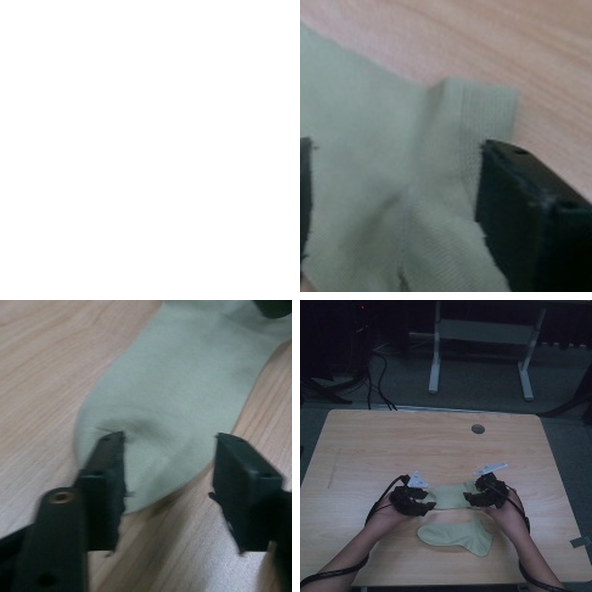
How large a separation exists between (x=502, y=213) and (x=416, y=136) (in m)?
0.064

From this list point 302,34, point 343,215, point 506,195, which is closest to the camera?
point 506,195

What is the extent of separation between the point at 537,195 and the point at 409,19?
4.37 inches

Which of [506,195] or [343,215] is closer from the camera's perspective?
[506,195]

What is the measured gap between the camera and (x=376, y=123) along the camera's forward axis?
147 mm

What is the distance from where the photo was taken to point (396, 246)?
0.433 feet

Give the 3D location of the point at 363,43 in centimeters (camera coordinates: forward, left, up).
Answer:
(15.8, 3.3, 4.1)

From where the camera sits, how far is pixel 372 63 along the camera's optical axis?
0.509ft

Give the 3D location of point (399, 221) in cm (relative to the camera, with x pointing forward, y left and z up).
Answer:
(13.5, 1.6, -2.6)

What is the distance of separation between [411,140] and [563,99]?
0.061m

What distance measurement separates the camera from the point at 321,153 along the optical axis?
0.454 ft

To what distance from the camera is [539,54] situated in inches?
6.70

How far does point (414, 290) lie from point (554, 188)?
0.223ft

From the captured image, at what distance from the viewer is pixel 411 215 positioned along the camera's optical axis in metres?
0.137

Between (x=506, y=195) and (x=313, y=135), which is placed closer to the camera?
(x=506, y=195)

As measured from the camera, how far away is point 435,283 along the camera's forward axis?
0.130m

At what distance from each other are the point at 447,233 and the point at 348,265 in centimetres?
3.5

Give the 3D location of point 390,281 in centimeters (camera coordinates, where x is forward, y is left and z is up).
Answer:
(12.8, 1.8, -4.4)

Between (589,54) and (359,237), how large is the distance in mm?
116

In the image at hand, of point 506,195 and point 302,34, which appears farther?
point 302,34

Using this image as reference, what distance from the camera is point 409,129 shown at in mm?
148

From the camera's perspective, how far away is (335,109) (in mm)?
146

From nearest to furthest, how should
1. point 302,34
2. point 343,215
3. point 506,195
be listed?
1. point 506,195
2. point 343,215
3. point 302,34
